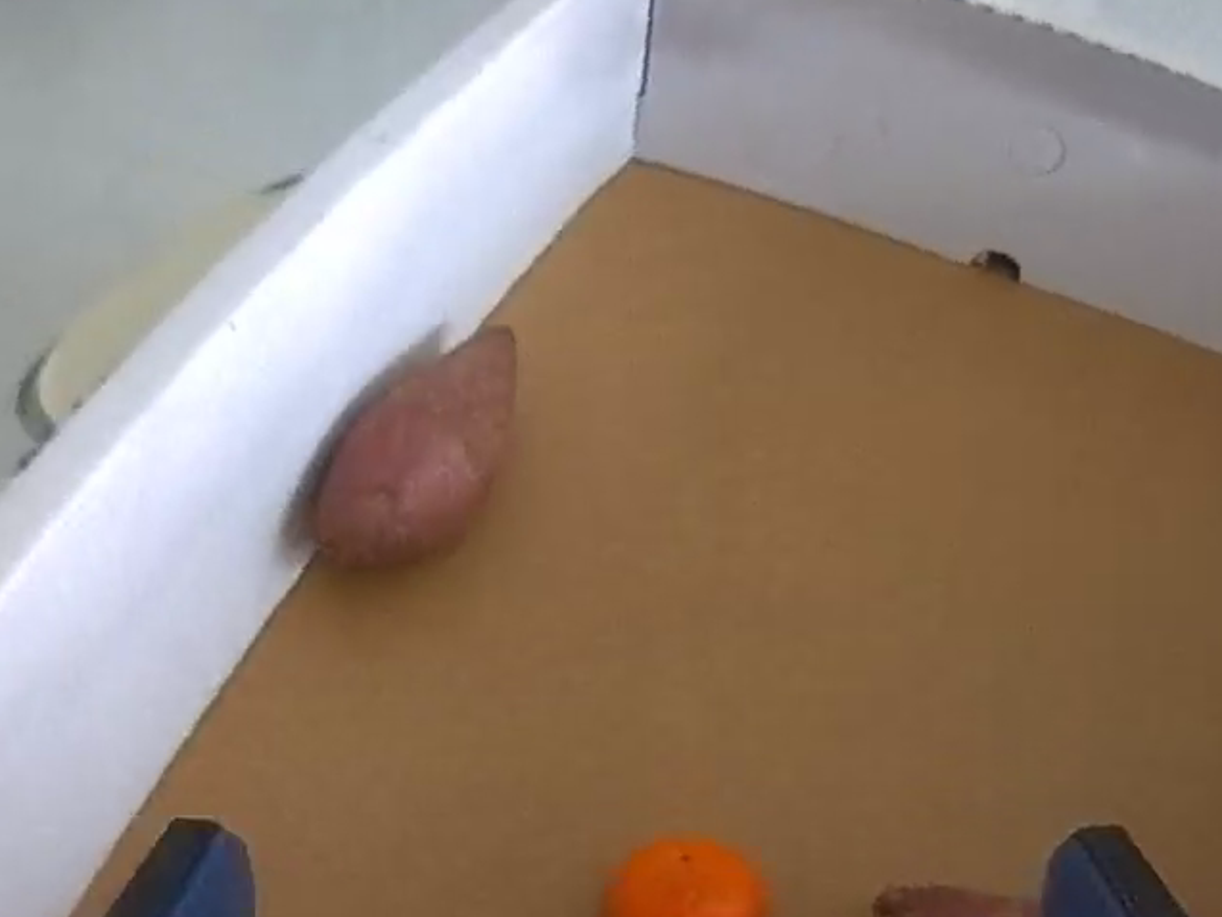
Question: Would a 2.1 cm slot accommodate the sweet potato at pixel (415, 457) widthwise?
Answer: no

